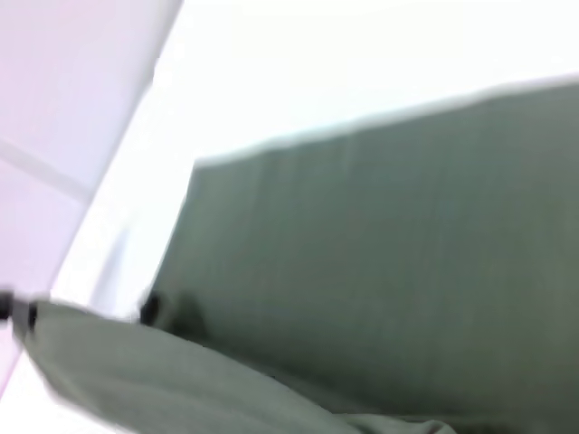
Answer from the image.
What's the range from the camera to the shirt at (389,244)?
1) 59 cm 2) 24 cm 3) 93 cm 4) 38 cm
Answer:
4
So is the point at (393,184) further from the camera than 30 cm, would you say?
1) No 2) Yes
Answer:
2
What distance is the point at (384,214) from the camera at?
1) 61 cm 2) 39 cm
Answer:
2
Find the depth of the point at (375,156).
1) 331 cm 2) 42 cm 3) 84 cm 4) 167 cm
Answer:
2
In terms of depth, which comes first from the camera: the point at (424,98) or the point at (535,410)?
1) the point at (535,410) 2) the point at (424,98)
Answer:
1
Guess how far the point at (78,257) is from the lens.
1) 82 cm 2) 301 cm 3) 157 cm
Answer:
1
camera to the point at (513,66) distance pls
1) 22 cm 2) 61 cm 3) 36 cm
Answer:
3
